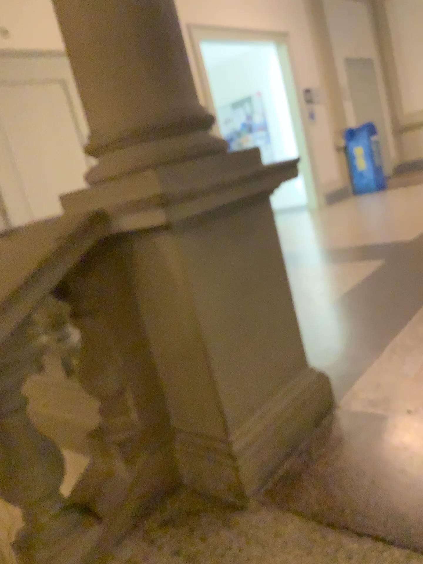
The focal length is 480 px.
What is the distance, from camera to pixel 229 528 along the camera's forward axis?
1.29 m

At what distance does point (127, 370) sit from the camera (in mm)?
1438

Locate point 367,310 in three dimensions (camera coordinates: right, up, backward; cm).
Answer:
(85, -19, -260)

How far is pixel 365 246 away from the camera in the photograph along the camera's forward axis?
13.4 ft

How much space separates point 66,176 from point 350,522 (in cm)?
374

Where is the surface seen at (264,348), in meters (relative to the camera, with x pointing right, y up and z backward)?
(0.17, -0.23, -1.54)

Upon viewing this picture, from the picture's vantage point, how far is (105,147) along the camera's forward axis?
1373 mm

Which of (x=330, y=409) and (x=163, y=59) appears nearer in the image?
(x=163, y=59)

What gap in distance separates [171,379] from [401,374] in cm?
92

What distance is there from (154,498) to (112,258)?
2.42 ft

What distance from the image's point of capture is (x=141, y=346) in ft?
4.84

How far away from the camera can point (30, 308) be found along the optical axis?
1.16 meters

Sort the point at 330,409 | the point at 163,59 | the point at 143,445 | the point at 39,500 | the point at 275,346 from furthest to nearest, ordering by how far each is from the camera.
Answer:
the point at 330,409 > the point at 275,346 > the point at 143,445 > the point at 163,59 > the point at 39,500

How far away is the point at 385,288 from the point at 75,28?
2236 millimetres

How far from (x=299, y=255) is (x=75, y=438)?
2.83m

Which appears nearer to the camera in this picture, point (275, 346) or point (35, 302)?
point (35, 302)

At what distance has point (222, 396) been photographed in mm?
1382

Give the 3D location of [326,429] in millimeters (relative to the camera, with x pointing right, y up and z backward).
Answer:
(394, -524, -1640)

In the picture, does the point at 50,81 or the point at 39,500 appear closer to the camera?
the point at 39,500

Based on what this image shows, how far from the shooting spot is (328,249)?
14.1ft

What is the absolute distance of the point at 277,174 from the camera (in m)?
1.46

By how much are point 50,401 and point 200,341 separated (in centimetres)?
107

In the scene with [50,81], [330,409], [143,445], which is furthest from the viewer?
[50,81]
